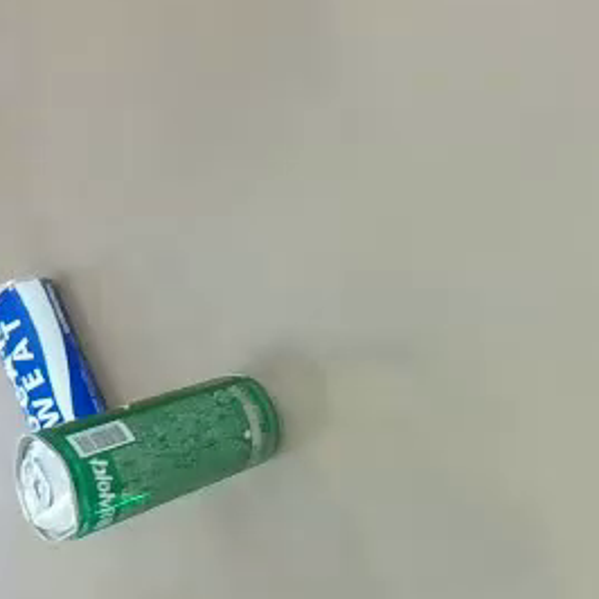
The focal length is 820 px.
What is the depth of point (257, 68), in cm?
35.5
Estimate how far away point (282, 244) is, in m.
0.378
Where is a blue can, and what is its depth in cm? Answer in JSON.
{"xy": [32, 334], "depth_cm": 48.4}
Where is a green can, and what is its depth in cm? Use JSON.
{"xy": [93, 474], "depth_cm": 32.9}
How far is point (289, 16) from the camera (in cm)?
33.5
